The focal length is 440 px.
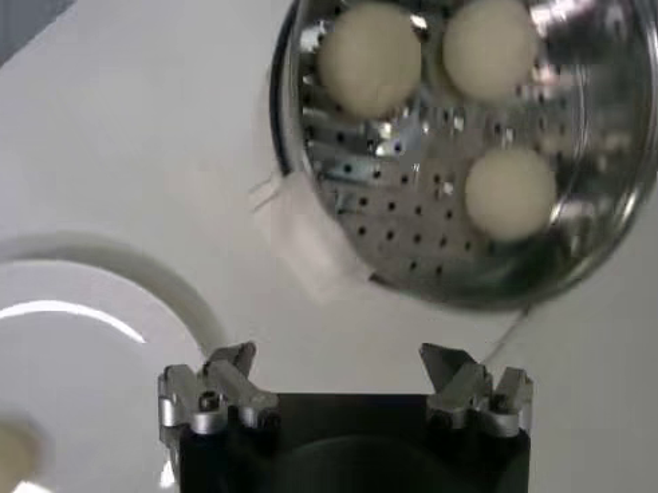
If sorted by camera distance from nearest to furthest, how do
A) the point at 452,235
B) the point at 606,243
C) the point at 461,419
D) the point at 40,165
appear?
the point at 461,419 < the point at 606,243 < the point at 452,235 < the point at 40,165

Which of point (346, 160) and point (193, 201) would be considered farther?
point (193, 201)

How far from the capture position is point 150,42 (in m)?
0.43

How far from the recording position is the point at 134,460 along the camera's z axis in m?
0.45

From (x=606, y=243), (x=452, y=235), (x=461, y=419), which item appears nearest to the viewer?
(x=461, y=419)

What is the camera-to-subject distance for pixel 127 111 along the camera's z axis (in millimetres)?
428

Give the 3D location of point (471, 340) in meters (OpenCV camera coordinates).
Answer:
(0.181, 0.121, 0.563)

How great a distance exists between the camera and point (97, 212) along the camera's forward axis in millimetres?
427

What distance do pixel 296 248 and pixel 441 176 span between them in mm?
154

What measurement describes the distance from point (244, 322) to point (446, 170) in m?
0.26

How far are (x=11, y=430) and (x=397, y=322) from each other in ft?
1.37

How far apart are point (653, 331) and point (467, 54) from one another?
33.8 cm

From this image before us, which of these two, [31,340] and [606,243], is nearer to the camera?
[606,243]

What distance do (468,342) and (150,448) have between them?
39.2 cm

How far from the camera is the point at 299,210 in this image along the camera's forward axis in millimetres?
277

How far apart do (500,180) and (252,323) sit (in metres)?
0.29

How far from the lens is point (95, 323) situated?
1.404 ft

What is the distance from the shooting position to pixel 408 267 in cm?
36.8

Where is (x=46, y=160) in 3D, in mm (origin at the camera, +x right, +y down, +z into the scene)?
(-271, -83, 411)

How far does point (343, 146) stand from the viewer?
0.34m

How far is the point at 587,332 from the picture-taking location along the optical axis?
1.637 feet

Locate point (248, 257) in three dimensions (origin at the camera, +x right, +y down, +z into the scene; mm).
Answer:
(-88, 12, 474)

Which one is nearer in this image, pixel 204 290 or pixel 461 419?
pixel 461 419
